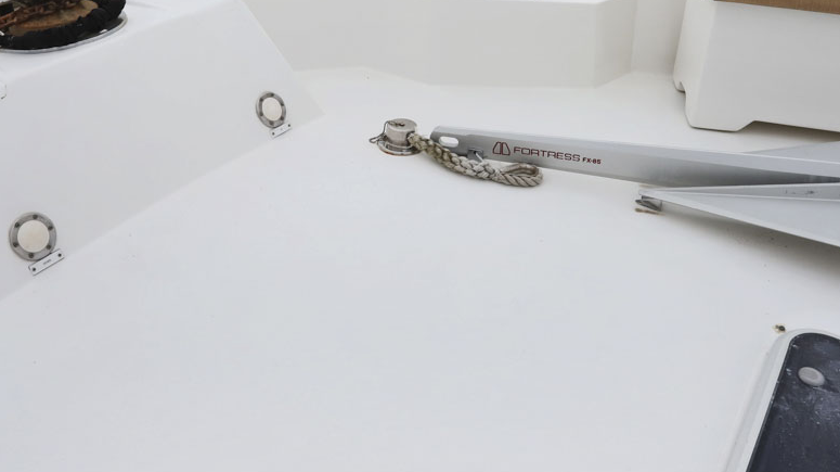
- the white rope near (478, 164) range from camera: 4.9 ft
